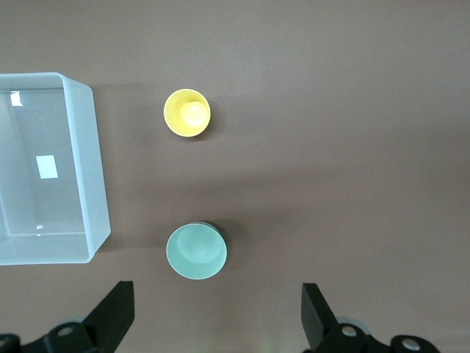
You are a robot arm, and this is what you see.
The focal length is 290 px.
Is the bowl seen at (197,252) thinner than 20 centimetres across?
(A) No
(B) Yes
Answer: B
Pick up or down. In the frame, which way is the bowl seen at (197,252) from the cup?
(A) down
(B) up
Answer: A
